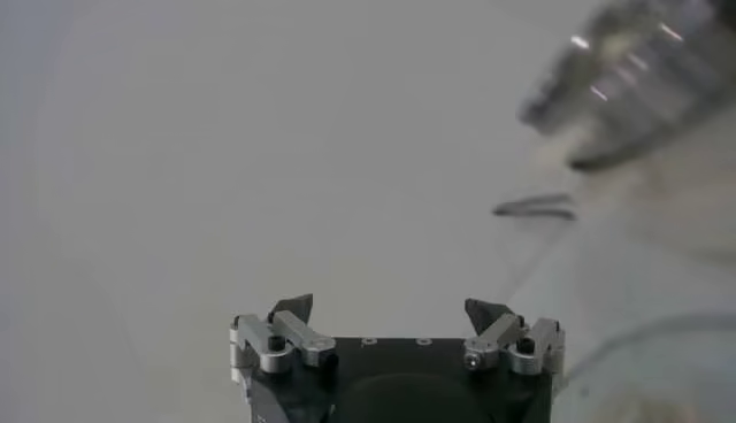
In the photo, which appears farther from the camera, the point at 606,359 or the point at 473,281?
the point at 473,281

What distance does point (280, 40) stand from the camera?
61.3 cm

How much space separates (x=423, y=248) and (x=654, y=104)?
0.39 meters

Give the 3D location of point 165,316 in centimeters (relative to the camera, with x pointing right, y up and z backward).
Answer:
(-30.3, -14.8, -56.3)

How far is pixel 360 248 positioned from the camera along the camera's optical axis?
610 millimetres

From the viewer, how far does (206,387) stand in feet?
1.85

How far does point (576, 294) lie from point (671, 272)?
13.5 centimetres

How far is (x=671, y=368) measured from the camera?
32.1 centimetres

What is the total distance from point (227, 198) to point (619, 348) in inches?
21.30

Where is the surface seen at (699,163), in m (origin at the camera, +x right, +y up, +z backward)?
(0.252, 0.041, -0.285)

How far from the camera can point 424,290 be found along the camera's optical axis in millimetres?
623

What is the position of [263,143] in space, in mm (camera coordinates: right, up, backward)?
(-164, 117, -597)

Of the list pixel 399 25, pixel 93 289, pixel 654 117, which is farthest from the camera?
pixel 399 25

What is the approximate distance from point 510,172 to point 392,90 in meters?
0.24

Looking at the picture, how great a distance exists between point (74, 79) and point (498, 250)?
0.71 m

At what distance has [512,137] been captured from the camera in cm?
64.9

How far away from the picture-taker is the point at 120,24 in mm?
569

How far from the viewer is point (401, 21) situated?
0.63m

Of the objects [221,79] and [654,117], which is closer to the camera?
[654,117]

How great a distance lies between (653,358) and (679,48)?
0.858 feet

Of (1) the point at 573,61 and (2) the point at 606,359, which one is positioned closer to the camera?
(2) the point at 606,359

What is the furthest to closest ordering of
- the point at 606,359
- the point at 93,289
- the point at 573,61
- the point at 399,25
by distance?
the point at 399,25 → the point at 93,289 → the point at 573,61 → the point at 606,359

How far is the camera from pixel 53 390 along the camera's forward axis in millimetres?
542
